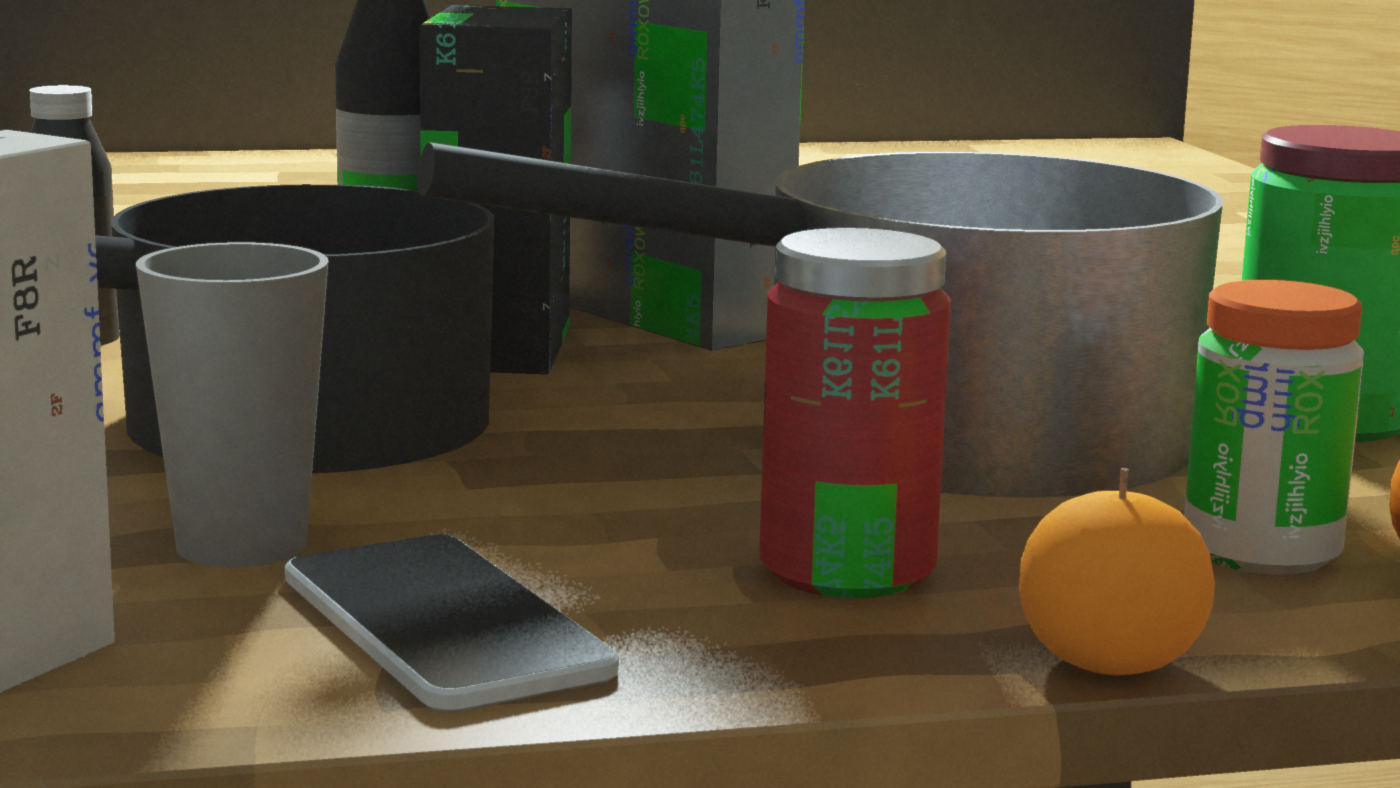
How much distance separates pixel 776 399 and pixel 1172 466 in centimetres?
24.5

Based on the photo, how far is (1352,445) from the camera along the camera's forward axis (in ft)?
2.843

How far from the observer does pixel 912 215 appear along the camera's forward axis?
111.5 cm

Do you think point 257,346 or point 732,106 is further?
point 732,106

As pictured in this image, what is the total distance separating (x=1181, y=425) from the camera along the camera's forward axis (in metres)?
0.989

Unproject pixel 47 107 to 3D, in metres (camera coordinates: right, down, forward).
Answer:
(-0.327, -0.144, 1.134)

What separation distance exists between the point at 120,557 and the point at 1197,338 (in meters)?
0.463

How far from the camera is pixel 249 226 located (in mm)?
1091

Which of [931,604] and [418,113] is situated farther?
[418,113]

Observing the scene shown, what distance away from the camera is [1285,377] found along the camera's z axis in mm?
843

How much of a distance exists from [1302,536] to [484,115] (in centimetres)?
45.2

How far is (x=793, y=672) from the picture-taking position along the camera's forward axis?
30.07 inches

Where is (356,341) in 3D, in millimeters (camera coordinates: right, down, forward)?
(-145, -22, 954)

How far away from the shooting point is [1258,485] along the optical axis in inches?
33.71

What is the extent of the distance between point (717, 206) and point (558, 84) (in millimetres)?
202

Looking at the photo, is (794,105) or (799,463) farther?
(794,105)

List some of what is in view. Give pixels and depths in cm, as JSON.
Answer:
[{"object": "pot", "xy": [1026, 305], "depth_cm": 93.1}, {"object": "cup", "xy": [236, 393], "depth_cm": 82.6}]

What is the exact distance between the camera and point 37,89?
114.5 centimetres
